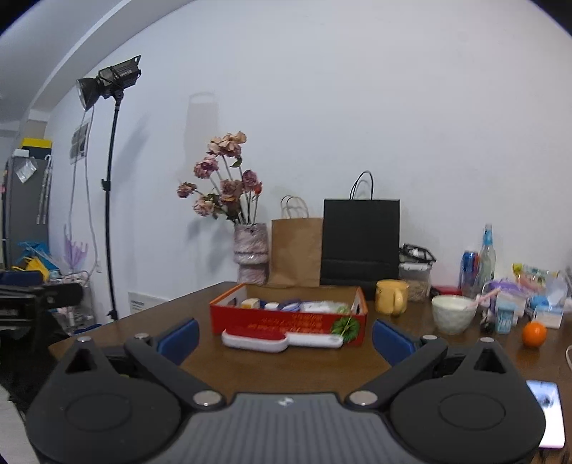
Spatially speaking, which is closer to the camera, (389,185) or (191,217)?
(389,185)

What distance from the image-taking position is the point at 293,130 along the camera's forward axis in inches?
37.95

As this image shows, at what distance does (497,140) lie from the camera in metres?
0.682

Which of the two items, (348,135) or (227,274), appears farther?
(227,274)

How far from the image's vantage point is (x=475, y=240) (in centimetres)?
77.2

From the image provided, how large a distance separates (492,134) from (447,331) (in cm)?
76.1

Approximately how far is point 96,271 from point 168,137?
111.1 centimetres

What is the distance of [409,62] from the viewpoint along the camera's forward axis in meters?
0.756

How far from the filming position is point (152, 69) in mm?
1205

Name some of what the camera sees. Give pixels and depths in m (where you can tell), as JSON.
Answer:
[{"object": "red cardboard box", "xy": [286, 319], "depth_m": 0.517}, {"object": "phone", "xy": [545, 410]}, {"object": "yellow mug", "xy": [391, 296], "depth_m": 0.671}]

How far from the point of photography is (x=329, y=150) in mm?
925

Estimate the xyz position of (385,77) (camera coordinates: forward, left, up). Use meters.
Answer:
(0.805, -0.378, 0.695)

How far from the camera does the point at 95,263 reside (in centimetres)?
155.7

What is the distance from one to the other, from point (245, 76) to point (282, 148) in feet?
1.420

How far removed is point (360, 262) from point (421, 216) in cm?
28.6

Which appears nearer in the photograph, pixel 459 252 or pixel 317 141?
pixel 459 252

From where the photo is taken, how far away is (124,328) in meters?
0.543

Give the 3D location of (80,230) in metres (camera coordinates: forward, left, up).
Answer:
(1.613, 1.623, 0.217)
